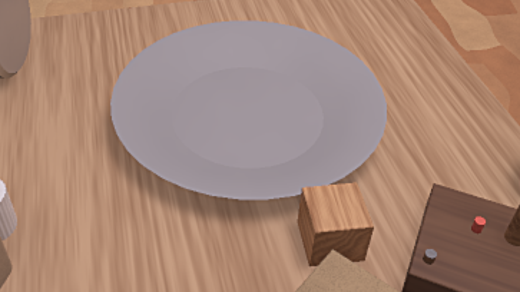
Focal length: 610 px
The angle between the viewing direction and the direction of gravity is 46°.
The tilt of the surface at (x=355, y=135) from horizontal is 25°.
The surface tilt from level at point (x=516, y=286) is 0°.
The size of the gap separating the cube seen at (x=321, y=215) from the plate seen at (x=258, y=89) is 4 mm.
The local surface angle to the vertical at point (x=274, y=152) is 90°.
